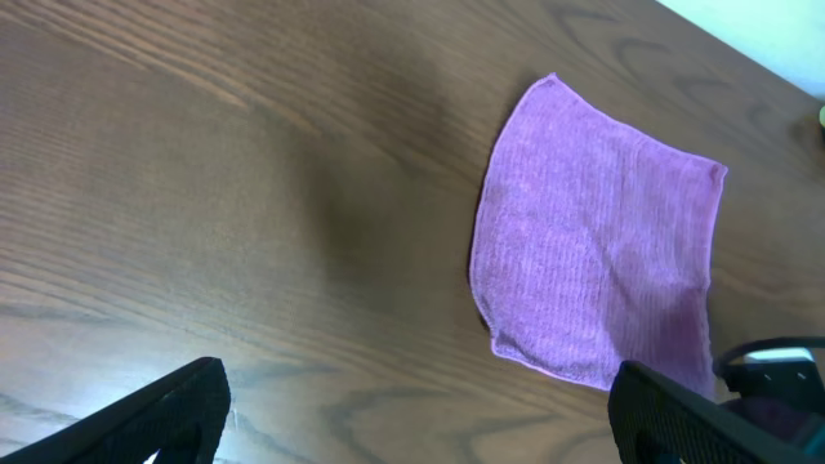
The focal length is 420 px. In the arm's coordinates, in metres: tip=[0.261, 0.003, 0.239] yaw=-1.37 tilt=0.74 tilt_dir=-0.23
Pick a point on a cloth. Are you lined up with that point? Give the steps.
Cloth: at (591, 258)
Spot straight below the gripper: (298, 337)
Offset right in the picture ≈ 0.287 m
Offset up in the picture ≈ 0.078 m
Picture right, in the arm's axes = (cos(yaw), sin(yaw)) = (cos(-1.37), sin(-1.37)) = (0.199, -0.980)
Picture up, in the arm's axes = (-sin(yaw), cos(yaw)) = (0.980, 0.199)
Move = offset right × picture right + offset up × picture up = 0.287 × (0.199, -0.980) + 0.078 × (0.980, 0.199) = (0.134, -0.266) m
New position = tip + move = (0.261, 0.003) + (0.134, -0.266) = (0.395, -0.263) m
Length of the move = √(0.134² + (-0.266)²) = 0.298 m
Lined up (within 0.02 m)? 0.298 ≥ 0.02, so no
